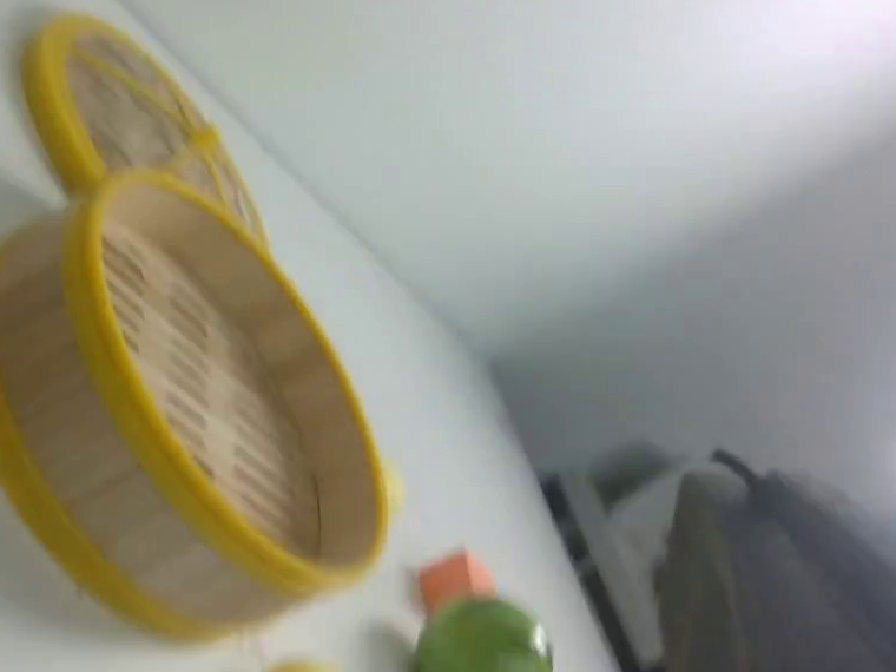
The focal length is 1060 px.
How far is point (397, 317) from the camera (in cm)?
104.7
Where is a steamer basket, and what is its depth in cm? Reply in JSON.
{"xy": [208, 366], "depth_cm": 50.9}
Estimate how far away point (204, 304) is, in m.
0.54
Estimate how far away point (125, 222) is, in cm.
48.3
